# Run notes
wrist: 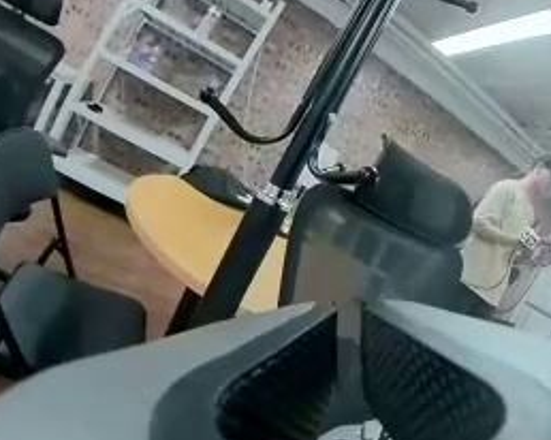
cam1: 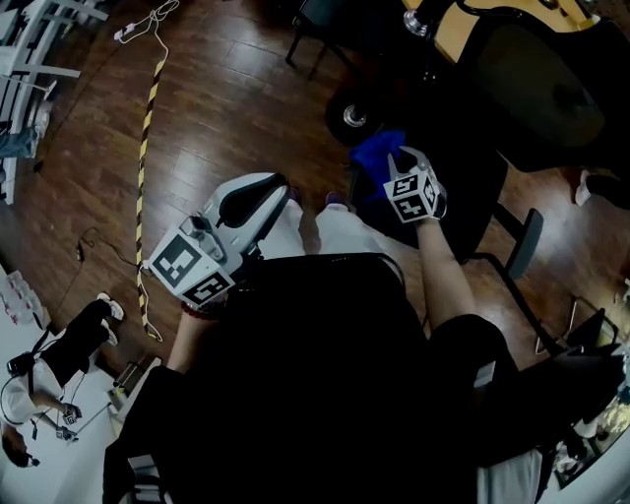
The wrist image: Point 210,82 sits 2.63 m from the camera.
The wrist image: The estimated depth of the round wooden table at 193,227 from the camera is 0.86 m.
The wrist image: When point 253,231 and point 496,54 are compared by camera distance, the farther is point 496,54.
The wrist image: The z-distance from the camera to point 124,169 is 2.68 m.
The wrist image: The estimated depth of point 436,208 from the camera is 0.67 m.
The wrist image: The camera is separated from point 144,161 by 2.70 m.
